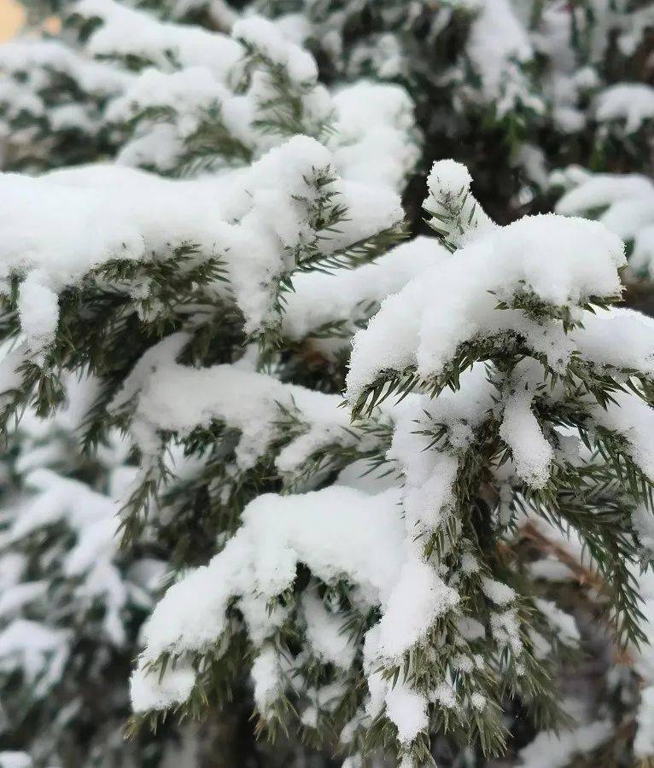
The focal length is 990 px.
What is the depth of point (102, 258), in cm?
42.6
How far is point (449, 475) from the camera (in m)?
0.407
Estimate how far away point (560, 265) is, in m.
0.350
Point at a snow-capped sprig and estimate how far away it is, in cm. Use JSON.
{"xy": [233, 433], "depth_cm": 51.3}
